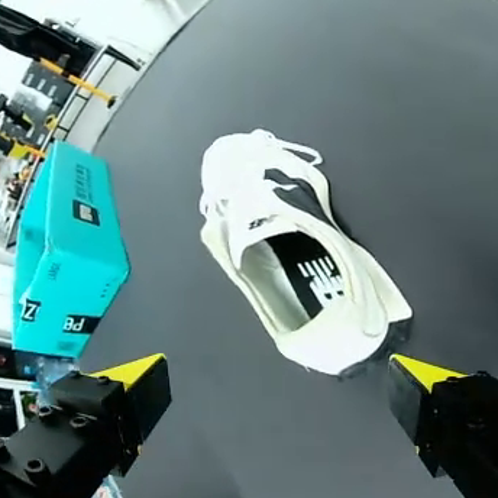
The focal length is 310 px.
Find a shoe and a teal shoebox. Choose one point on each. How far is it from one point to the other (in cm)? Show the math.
Shoe: pixel (332, 310), depth ~ 17.0 cm
Teal shoebox: pixel (71, 259), depth ~ 38.1 cm
Gap in the image plane ~ 34.0 cm
Depth gap = 38.1 - 17.0 = 21.1 cm
Total distance = sqrt(gap in the image plane**2 + depth gap**2) = sqrt(34.0**2 + 21.1**2) = 40.0 cm
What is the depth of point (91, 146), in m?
0.819
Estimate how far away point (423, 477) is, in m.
0.178
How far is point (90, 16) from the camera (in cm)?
176.6
